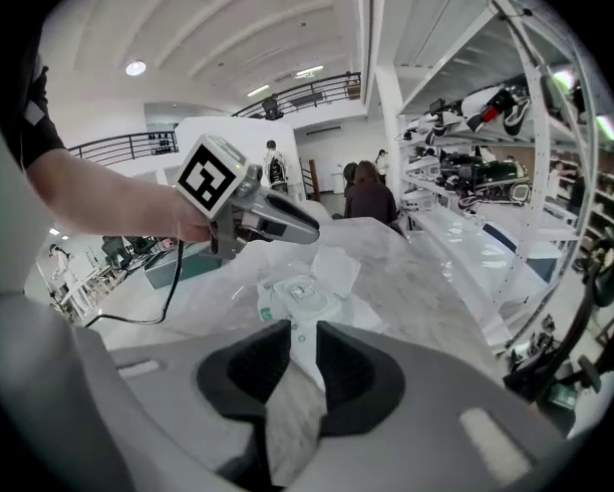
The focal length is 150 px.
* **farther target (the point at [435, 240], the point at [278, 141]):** point at [278, 141]
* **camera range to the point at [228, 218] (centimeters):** 15.9
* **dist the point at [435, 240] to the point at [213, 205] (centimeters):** 154.3
